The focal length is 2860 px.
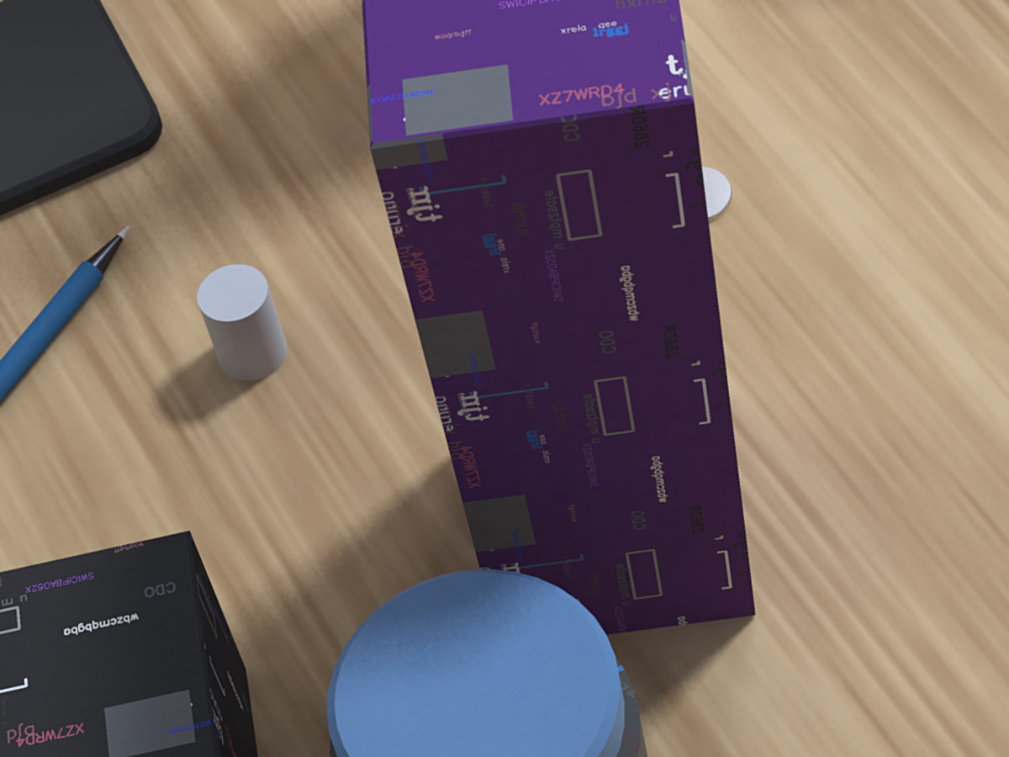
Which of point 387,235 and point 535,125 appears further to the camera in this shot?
point 387,235

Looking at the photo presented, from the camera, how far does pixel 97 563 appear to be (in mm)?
672

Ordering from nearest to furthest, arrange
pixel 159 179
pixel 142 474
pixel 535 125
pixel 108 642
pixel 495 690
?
1. pixel 535 125
2. pixel 495 690
3. pixel 108 642
4. pixel 142 474
5. pixel 159 179

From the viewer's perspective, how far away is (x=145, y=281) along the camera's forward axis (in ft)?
2.65

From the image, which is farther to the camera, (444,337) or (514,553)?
(514,553)

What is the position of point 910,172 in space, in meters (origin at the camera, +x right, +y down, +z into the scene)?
(0.112, -0.057, 0.794)

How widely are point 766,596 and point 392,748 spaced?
0.15 meters

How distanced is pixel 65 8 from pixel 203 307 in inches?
5.75

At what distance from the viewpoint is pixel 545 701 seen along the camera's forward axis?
60.1 centimetres

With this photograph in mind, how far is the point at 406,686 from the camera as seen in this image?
608mm

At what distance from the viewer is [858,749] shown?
69.1 centimetres

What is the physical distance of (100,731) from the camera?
0.64 metres

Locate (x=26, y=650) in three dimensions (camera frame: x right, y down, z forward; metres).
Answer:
(-0.110, 0.063, 0.660)

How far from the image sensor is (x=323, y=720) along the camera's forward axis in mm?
716

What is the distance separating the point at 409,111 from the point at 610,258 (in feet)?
0.19

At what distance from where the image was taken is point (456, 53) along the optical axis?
1.891ft

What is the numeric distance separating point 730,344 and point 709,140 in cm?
7.3
